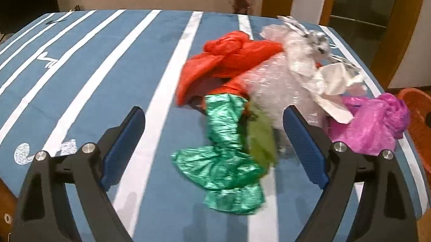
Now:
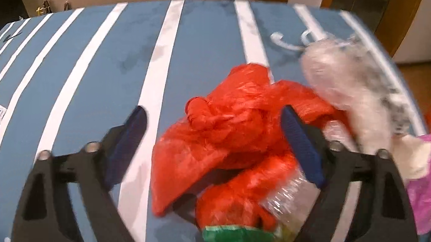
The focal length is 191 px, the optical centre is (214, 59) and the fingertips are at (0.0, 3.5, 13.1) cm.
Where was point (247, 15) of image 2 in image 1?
[245, 22]
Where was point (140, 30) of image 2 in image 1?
[171, 25]
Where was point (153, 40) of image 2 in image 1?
[181, 30]
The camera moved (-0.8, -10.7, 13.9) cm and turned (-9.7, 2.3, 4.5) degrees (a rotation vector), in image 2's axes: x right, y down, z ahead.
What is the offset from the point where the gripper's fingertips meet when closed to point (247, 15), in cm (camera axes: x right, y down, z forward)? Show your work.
Match in image 1: (245, 22)
Lens distortion: small
With the camera's turn undone = (245, 22) rotated by (9.7, -2.3, -4.5) degrees = (234, -15)
Shift in y = -15 - 15 = -30 px
Pixels from centre = -15 - 59 = -74 px
Depth = (focal length * move down - pixels from centre * move ahead) / shift = (191 * (-10.7) - (-74) * 13.9) / (-30) = (-2043.7 - (-1028.6)) / (-30) = -1015.1 / (-30) = 33.8 cm
Right of the camera: about 6.0 cm
Down from the camera: about -8.0 cm
Offset = (right, down, depth) - fingertips = (6.0, -8.0, 33.8) - (0.0, 3.5, 13.1) = (6.0, -11.5, 20.7) cm
If I closed now, would that point be between the fingertips? no
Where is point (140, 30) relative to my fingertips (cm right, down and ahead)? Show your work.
Match in image 1: (171, 25)
Lens distortion: small
With the camera's turn undone = (171, 25) rotated by (9.7, -2.3, -4.5) degrees = (157, -6)
Shift in y = -6 - 30 = -36 px
Pixels from centre = -6 - 59 = -65 px
Depth = (focal length * move down - pixels from centre * move ahead) / shift = (191 * (-10.7) - (-65) * 13.9) / (-36) = (-2043.7 - (-903.5)) / (-36) = -1140.2 / (-36) = 31.7 cm
Right of the camera: about -13.1 cm
Down from the camera: about -5.0 cm
Offset = (right, down, depth) - fingertips = (-13.1, -5.0, 31.7) - (0.0, 3.5, 13.1) = (-13.1, -8.5, 18.6) cm
If I closed now, would that point be between the fingertips? no
